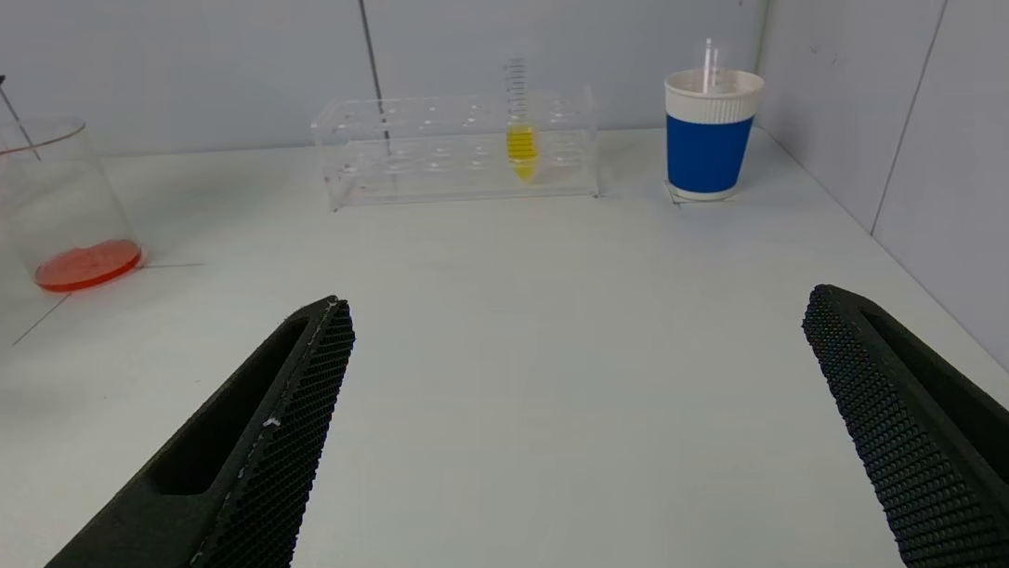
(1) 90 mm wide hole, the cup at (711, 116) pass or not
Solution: yes
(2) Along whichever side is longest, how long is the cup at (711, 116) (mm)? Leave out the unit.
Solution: 98
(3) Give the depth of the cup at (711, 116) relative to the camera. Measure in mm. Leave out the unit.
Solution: 460
